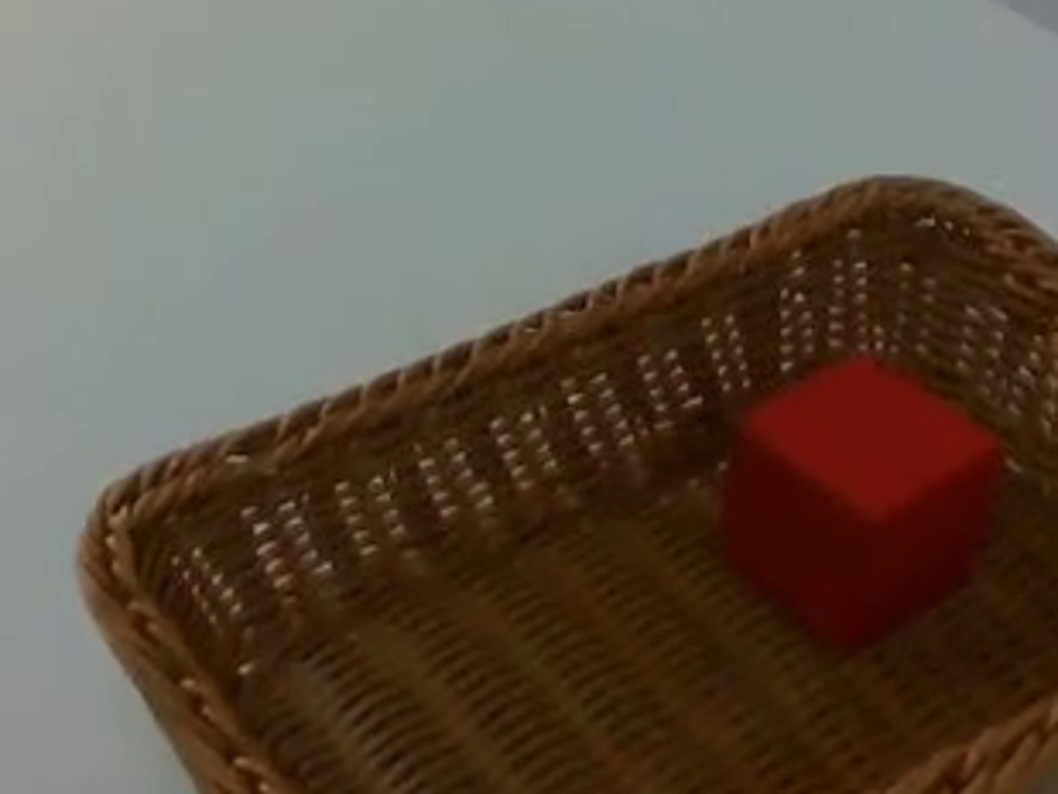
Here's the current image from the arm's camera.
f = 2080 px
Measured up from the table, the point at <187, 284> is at 0 millimeters.
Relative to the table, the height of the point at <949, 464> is 68 millimeters.
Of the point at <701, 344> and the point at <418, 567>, the point at <701, 344> is higher.
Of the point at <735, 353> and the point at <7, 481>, the point at <735, 353> is higher.
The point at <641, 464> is 20 millimeters above the table.
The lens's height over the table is 422 millimeters.
